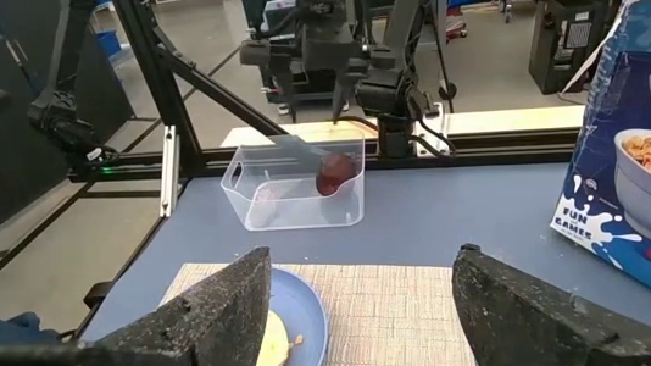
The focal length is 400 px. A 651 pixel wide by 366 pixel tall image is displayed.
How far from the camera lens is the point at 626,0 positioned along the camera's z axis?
33.1 centimetres

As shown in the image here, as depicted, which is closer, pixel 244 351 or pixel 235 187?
pixel 244 351

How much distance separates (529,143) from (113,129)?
3.235m

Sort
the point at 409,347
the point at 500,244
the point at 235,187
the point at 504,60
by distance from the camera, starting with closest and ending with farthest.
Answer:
the point at 409,347
the point at 500,244
the point at 235,187
the point at 504,60

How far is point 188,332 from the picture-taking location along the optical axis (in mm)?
59

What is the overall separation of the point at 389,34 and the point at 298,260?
0.348 m

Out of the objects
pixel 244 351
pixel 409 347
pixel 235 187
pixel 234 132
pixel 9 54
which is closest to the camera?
pixel 244 351

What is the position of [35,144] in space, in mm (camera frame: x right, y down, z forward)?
(-1807, -240, 2404)

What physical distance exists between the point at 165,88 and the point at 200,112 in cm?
248.2

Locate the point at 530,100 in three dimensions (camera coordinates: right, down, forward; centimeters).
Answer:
(129.7, -51.9, 248.9)

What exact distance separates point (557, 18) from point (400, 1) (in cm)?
240.2

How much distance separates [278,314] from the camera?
42.3 cm

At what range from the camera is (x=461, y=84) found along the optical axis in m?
2.824

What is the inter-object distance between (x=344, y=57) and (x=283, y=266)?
0.262m

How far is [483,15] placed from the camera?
405.3 centimetres

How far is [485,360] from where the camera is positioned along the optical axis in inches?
3.38

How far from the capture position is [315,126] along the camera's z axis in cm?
75.2

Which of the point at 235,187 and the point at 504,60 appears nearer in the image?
the point at 235,187

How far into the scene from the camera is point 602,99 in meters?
0.376

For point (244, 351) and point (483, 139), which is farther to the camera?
point (483, 139)

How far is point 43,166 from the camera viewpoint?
96.45 inches

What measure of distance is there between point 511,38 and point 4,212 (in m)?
3.966

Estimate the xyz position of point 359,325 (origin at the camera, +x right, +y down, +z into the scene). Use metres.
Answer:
(0.035, 0.150, 0.409)
